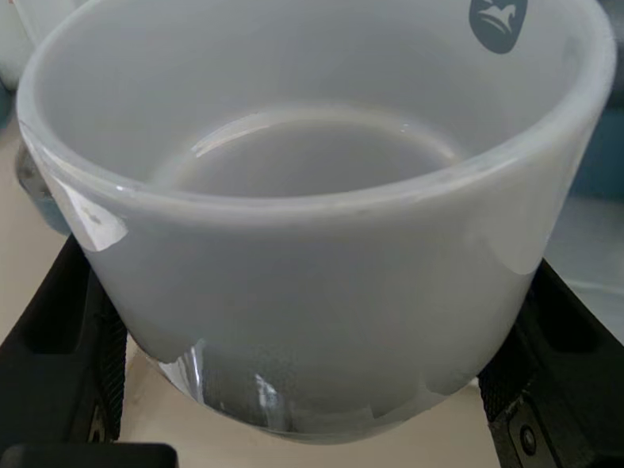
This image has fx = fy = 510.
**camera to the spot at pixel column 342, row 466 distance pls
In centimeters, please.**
32.6 cm.

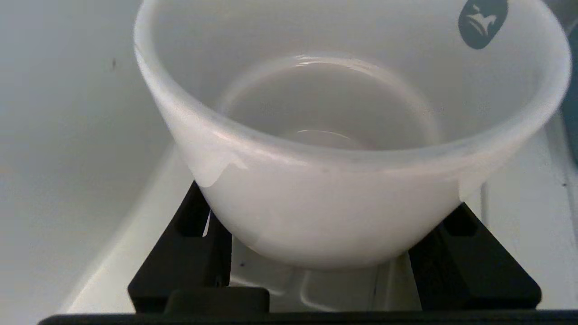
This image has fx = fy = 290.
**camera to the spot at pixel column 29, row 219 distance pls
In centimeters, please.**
13.0 cm.

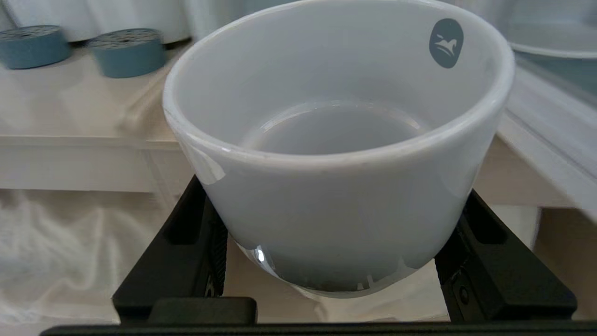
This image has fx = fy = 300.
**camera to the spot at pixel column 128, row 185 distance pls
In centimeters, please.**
43.0 cm.

